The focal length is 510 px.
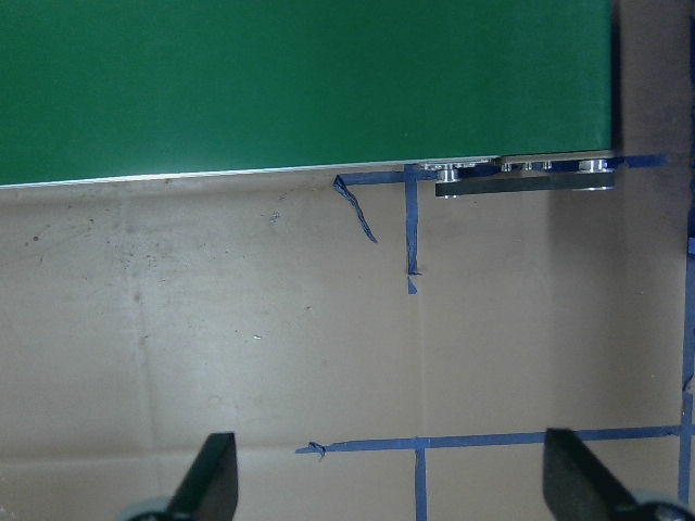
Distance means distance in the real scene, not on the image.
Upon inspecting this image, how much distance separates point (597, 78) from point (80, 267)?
44.0 cm

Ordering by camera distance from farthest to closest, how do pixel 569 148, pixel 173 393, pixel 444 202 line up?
pixel 173 393 > pixel 444 202 > pixel 569 148

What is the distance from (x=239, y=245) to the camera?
0.441m

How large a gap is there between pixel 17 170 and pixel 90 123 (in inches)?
2.54

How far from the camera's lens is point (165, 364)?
45.6 centimetres

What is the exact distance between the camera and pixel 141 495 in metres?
0.472

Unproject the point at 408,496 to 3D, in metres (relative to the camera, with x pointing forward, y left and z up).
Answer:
(0.465, -0.054, -0.217)

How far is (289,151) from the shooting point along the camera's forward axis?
35.7 centimetres

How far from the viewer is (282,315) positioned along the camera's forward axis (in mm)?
447

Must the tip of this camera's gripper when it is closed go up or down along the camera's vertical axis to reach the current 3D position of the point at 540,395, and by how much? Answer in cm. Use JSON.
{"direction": "down", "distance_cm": 6.3}

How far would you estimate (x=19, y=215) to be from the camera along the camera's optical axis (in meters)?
0.442

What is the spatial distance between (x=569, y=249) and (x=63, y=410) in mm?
477

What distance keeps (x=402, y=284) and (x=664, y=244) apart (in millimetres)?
226

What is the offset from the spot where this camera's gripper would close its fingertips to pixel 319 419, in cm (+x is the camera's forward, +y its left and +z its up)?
(29.8, 3.9, -8.7)

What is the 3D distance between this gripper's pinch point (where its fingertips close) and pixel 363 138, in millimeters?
242

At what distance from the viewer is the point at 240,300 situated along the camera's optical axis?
0.447 metres

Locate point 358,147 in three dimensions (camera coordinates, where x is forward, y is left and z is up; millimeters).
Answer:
(355, -6, 80)

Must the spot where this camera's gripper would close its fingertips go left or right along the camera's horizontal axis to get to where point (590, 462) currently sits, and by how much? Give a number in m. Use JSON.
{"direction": "right", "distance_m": 0.047}

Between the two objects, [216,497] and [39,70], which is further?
[39,70]

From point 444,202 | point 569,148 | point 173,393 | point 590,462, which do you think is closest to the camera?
point 590,462

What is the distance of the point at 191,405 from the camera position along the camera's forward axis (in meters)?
0.460

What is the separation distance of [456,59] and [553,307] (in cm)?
22.7

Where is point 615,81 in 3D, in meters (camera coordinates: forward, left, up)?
(0.415, -0.219, 0.147)

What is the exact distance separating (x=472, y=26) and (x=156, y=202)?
289 mm

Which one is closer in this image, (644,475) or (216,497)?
(216,497)

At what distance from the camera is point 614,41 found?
41.0cm

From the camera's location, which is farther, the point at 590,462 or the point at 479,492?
the point at 479,492
